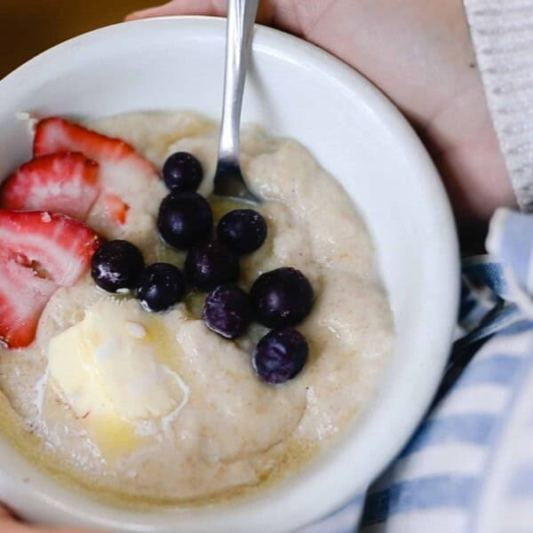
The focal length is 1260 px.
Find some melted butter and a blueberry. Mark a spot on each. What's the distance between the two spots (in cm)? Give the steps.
Melted butter: at (118, 375), depth ≈ 33.1 cm
Blueberry: at (282, 298), depth ≈ 33.9 cm
Gap in the image plane ≈ 4.7 cm
Depth gap = 33.9 - 33.1 = 0.8 cm
Total distance = √(gap in the image plane² + depth gap²) = √(4.7² + 0.8²) = 4.8 cm
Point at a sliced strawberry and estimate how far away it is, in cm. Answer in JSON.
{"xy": [89, 146], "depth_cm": 37.0}
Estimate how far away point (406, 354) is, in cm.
33.1
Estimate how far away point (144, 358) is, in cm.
33.5
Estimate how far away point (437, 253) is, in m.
0.332
